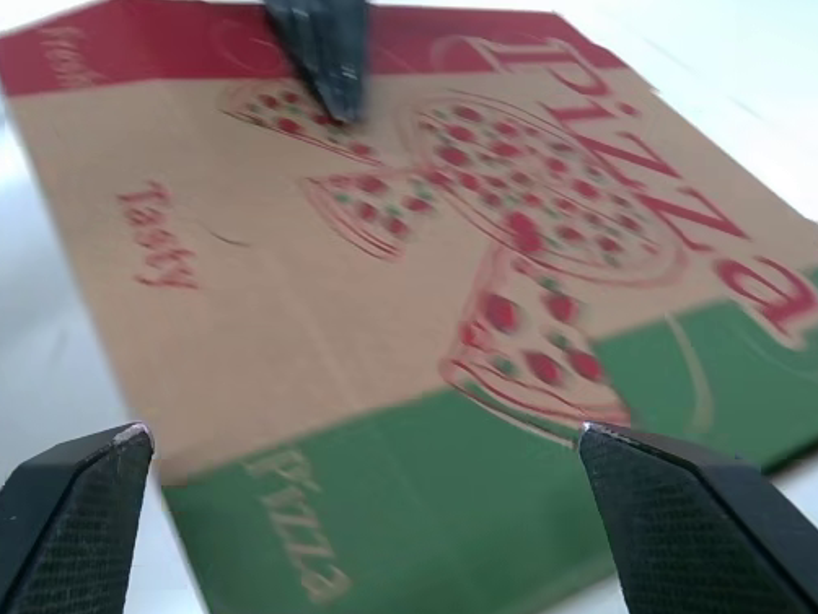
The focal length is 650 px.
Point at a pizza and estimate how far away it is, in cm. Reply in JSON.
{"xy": [522, 357], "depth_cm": 15.8}
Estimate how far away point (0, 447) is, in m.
0.271
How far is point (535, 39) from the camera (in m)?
0.274
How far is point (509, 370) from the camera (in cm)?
15.4
